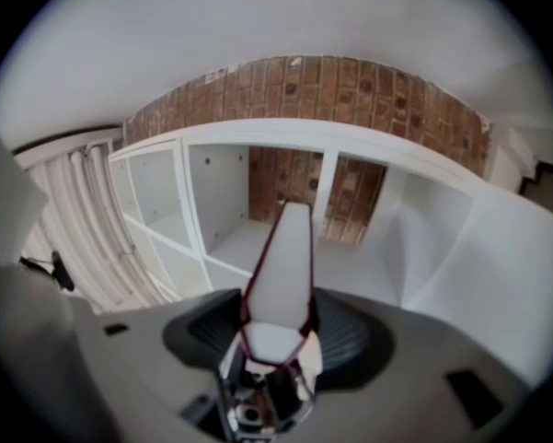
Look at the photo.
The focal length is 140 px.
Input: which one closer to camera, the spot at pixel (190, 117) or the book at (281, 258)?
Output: the book at (281, 258)
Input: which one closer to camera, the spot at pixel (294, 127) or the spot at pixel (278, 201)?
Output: the spot at pixel (294, 127)
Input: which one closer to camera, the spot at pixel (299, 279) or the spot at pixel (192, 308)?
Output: the spot at pixel (192, 308)
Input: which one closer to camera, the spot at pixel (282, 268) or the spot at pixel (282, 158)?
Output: the spot at pixel (282, 268)
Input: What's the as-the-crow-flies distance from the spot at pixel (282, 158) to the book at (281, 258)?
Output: approx. 426 millimeters
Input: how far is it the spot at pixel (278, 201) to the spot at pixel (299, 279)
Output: approx. 448 millimeters
